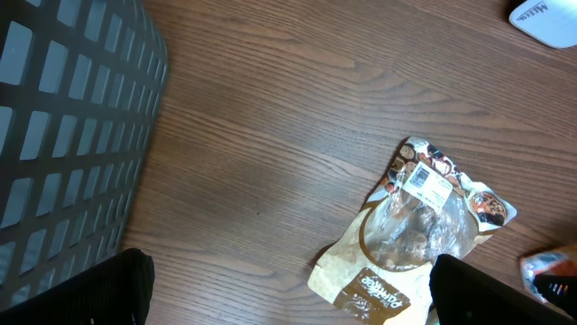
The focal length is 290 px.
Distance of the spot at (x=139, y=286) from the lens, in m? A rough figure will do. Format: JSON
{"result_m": 0.09}
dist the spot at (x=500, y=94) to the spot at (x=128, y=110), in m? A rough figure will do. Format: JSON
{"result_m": 0.44}
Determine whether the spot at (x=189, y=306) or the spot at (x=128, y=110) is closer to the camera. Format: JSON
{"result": "spot at (x=128, y=110)"}
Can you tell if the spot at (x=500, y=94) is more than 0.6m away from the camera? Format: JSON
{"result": false}
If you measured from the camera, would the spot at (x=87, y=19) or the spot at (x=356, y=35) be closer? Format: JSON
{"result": "spot at (x=87, y=19)"}
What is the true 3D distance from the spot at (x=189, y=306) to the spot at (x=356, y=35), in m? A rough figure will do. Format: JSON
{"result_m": 0.40}
